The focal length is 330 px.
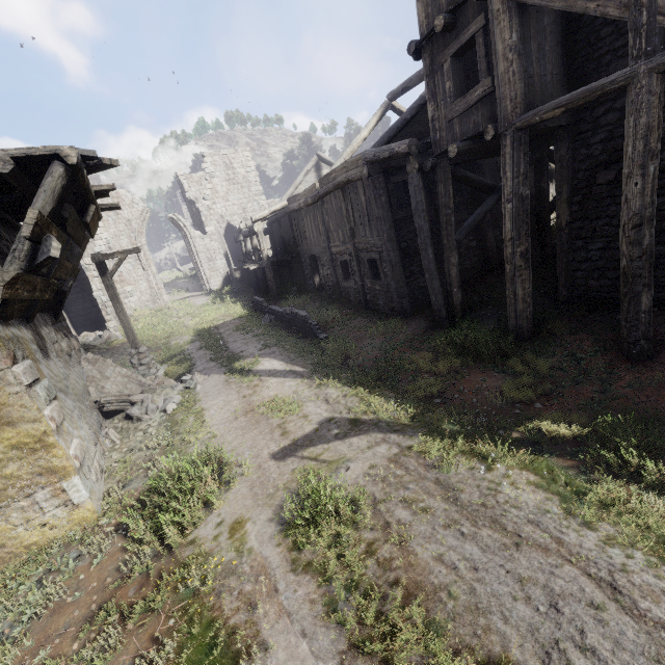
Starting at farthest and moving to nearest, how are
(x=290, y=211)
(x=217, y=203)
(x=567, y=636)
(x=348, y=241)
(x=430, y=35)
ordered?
(x=217, y=203) → (x=290, y=211) → (x=348, y=241) → (x=430, y=35) → (x=567, y=636)

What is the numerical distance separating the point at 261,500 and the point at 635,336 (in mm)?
7576

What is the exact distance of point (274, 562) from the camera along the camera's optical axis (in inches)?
167

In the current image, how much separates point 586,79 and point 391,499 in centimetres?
1006

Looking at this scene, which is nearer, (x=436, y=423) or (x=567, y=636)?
(x=567, y=636)

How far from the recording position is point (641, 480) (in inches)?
164

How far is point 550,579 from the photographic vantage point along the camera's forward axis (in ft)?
10.9

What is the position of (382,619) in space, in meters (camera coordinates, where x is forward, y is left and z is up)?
(3.36, -0.51, -2.90)

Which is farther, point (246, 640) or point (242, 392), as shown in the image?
point (242, 392)

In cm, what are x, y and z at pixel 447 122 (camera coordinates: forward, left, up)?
(871, -301, 551)

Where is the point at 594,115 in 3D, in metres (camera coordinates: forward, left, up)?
(7.72, -6.09, 5.03)

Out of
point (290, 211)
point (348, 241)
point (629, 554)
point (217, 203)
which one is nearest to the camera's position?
point (629, 554)

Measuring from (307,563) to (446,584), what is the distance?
1639mm

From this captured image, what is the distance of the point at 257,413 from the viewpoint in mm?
8109

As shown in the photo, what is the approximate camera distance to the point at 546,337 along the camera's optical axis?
8.20 meters

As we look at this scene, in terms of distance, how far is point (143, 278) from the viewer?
27047 millimetres

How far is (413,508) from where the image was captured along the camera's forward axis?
14.8ft

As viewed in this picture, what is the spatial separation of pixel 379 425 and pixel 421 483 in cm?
165

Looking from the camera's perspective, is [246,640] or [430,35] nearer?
[246,640]

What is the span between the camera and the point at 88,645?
12.9 feet

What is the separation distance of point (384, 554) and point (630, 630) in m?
2.24

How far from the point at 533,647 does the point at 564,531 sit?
130 cm

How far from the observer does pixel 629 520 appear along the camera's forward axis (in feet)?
12.3
